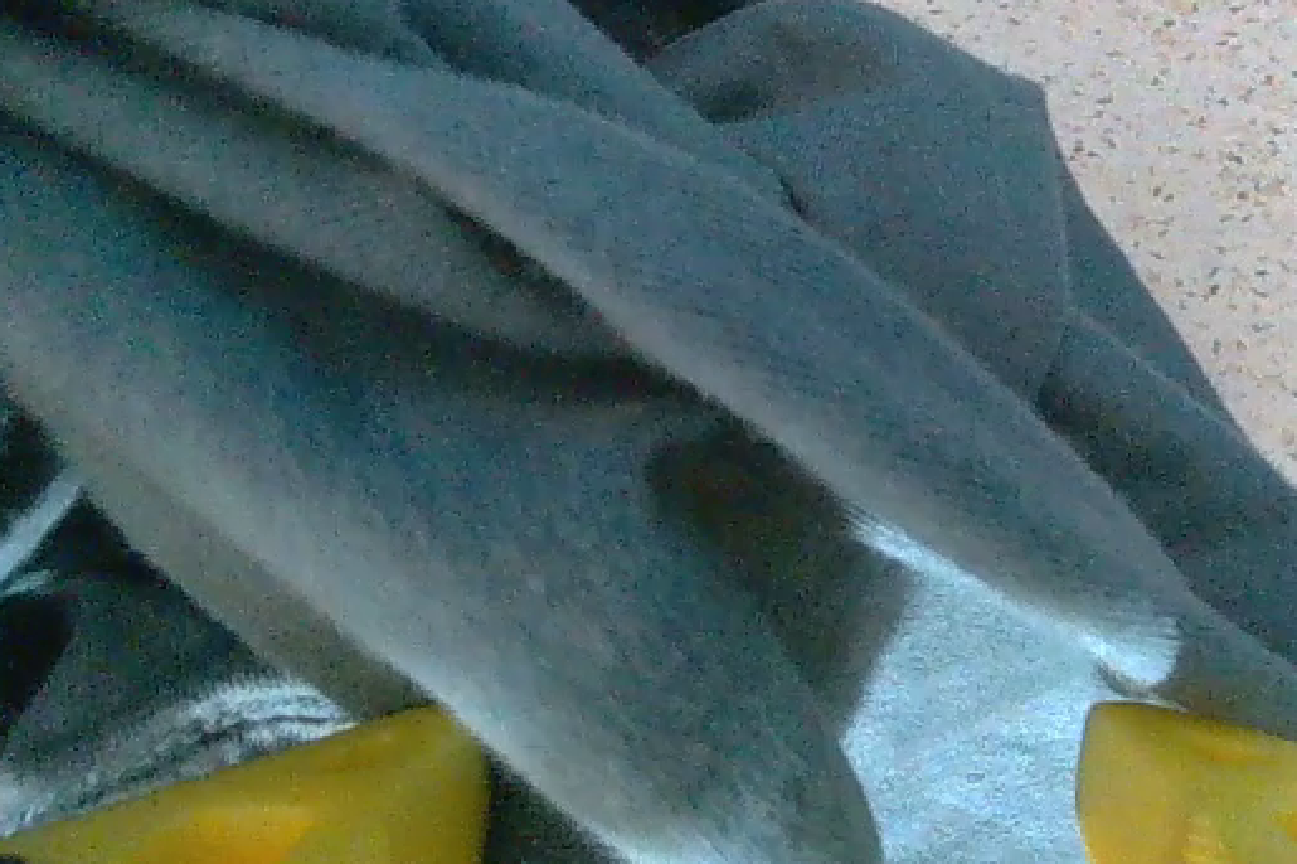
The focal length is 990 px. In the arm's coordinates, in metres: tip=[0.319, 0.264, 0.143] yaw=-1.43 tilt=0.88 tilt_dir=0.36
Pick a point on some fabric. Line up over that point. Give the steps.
Fabric: at (608, 351)
Going straight down, the gripper lands at: (781, 754)
Error right in the image ≈ -0.006 m
Error up in the image ≈ 0.030 m
Image right, in the arm's axes = (cos(yaw), sin(yaw)) = (cos(-1.43), sin(-1.43)) = (0.140, -0.990)
Image up, in the arm's axes = (-sin(yaw), cos(yaw)) = (0.990, 0.140)
Move = error right * image right + error up * image up = -0.006 * (0.140, -0.990) + 0.030 * (0.990, 0.140) = (0.029, 0.010) m
New position = tip + move = (0.319, 0.264) + (0.029, 0.010) = (0.348, 0.274) m
Distance to move = sqrt(0.029^2 + 0.010^2) = 0.031 m
Lined up already (within 0.02 m)? 0.031 >= 0.02, so no
